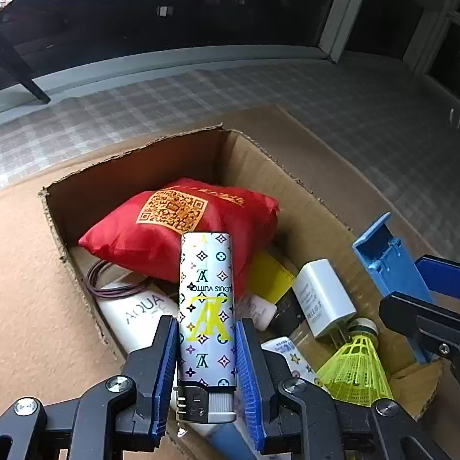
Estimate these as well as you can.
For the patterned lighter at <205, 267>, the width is 22 millimetres.
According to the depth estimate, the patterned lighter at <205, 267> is 130 millimetres from the camera.
